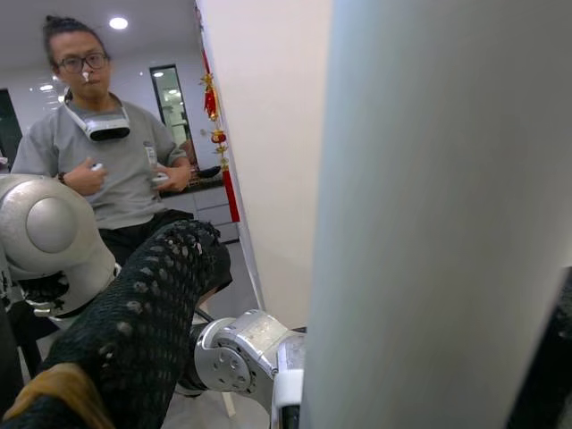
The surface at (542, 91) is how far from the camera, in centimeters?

The distance between the lens and the surface at (542, 91) is 3.1 cm.

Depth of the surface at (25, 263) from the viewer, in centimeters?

The range from the camera to the surface at (25, 263) is 23.1 cm.

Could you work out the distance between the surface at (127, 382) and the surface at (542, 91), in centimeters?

The segment joining the surface at (127, 382) and the surface at (542, 91) has a length of 7.2 cm.

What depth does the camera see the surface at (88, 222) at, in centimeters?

The distance between the lens and the surface at (88, 222) is 26.2 cm.

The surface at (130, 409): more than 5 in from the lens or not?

no

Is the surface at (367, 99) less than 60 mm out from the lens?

yes

